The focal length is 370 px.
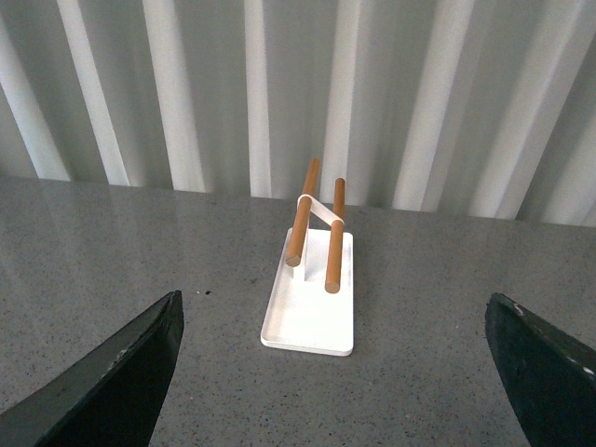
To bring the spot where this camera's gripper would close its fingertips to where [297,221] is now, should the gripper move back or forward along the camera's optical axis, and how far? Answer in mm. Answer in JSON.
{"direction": "forward", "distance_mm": 317}

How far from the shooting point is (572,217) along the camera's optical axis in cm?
70.9

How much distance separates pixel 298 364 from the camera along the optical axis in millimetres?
418

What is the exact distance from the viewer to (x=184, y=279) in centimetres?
53.6

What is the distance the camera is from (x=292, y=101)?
25.95 inches

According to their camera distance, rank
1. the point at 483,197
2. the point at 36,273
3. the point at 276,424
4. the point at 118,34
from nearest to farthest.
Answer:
the point at 276,424 < the point at 36,273 < the point at 118,34 < the point at 483,197

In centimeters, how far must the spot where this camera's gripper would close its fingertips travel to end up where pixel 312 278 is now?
44.6

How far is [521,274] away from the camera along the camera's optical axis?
0.574m

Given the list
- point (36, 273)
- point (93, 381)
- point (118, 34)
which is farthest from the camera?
point (118, 34)

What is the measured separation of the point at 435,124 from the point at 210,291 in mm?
458

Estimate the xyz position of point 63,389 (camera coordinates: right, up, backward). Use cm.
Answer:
(-4.0, -2.8, -6.3)

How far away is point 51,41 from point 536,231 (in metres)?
0.941

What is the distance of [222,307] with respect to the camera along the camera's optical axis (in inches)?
19.30

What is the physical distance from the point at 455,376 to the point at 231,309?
28.0cm

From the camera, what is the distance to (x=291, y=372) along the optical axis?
409 millimetres

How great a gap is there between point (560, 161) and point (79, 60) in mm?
872

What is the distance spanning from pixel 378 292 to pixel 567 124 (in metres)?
0.467

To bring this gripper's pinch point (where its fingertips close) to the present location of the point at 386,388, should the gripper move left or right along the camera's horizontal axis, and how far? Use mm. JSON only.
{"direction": "right", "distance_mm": 86}

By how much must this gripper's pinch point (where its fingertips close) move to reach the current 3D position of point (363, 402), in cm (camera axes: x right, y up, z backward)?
(5.9, -15.7, -27.8)

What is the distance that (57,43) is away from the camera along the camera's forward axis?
64.5 centimetres

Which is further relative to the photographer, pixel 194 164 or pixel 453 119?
pixel 194 164

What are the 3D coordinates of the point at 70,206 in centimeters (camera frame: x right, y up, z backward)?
(-44.0, 4.4, -71.3)

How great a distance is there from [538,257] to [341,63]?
0.458 meters

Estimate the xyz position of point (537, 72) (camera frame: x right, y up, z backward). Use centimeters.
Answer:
(37.6, 24.6, -57.7)

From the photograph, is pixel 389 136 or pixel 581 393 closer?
pixel 581 393

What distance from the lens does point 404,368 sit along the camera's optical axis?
41.7 cm
